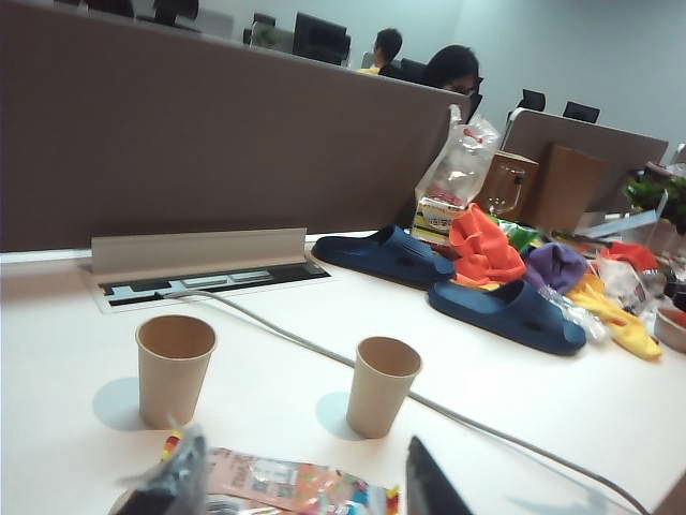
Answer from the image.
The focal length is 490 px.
### Not the pixel distance, the real one: how far is the spot at pixel (120, 313) from the spot at pixel (168, 237) in m? No need to be exact.
0.16m

### Not the pixel distance, the real one: how far is the spot at pixel (286, 364) from the spot at pixel (593, 472) in m? No need to be exact.
0.39m

### Not the pixel distance, the real one: how far is the spot at pixel (625, 475) from the spot at pixel (345, 232) in m? No need to be exact.
0.65m

### From where the camera is, is the spot at pixel (345, 232) the more distant one compared to the spot at pixel (120, 313)? Write 1 for yes and 0 for no.
1

### how far away is the spot at pixel (168, 237) from the camera in this shot
[m] No need to be exact.
0.75m

### Say whether the spot at pixel (625, 475) sits closer to the lens than the spot at pixel (376, 77) does. Write 1 for yes and 0 for no.
1

### Need depth of the spot at pixel (286, 364) from the camera. [m] No need to be exact.
0.62m

